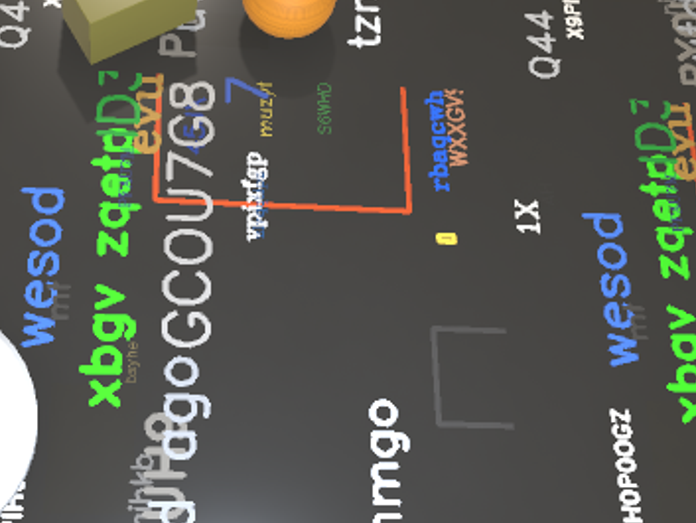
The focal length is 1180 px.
1. From this vantage point, how far off is pixel (627, 2) (cm)? Number only.
84.3
2. dist pixel (32, 407) to pixel (608, 348) (cm)? Number only.
35.0
3. Estimate depth: pixel (217, 150). I need it in cm. Number only.
74.7
4. How much distance separates the camera from pixel (535, 318) (cm)? Number only.
74.8
5. Report the depth value at pixel (556, 480). I need it in cm. Number only.
71.6
6. is the camera less than 38 centimetres away from pixel (608, 348)
no
